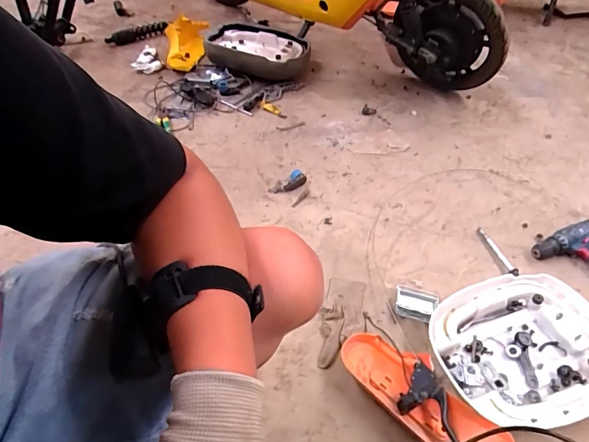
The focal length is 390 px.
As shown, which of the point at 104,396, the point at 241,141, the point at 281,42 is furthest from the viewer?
the point at 281,42

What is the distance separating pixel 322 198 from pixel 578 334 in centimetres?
63.5

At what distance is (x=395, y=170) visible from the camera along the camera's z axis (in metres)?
1.171

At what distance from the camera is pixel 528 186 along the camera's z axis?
3.793 feet

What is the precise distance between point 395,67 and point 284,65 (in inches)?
20.39

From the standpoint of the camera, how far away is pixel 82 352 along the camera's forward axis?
0.357 meters

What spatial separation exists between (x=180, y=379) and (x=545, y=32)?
243.4 centimetres

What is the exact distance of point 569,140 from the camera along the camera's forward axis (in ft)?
4.344

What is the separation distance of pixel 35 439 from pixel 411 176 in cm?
104.9

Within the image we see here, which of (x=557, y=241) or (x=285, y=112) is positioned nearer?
(x=557, y=241)

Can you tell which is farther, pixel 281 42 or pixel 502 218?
pixel 281 42

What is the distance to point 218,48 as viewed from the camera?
1.377 metres

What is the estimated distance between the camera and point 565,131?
1.366 meters

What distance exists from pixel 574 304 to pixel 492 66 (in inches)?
34.17

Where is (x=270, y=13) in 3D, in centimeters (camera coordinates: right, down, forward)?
(-11.1, -96.4, 183.2)

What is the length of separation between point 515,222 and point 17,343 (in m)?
1.102

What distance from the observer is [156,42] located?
1655mm

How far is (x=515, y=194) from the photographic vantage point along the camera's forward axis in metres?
1.125

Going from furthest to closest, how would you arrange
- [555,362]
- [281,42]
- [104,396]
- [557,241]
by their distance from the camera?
[281,42] → [557,241] → [555,362] → [104,396]

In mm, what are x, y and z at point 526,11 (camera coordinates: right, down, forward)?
(1304, -1178, 2217)

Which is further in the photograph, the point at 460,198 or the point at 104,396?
the point at 460,198

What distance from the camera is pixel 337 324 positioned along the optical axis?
809 mm

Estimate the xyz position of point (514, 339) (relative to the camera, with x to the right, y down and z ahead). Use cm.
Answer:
(44.1, 23.8, 79.1)
